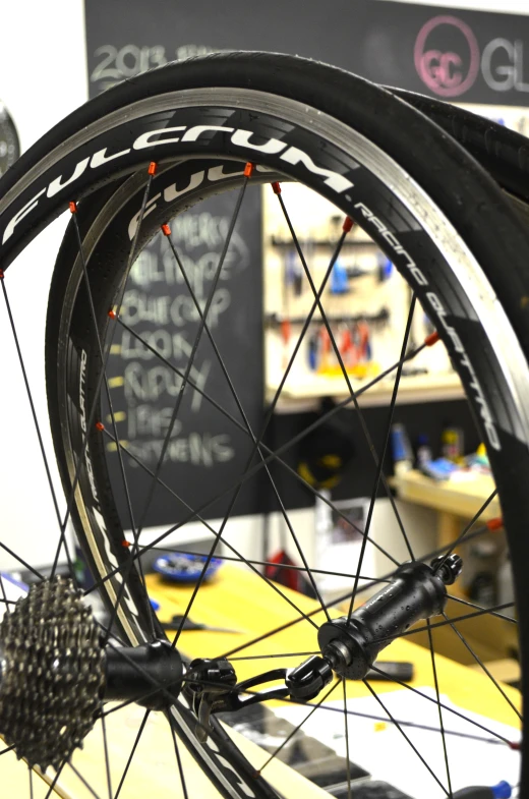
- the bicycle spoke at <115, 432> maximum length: 25 centimeters
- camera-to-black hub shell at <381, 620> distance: 85 centimeters
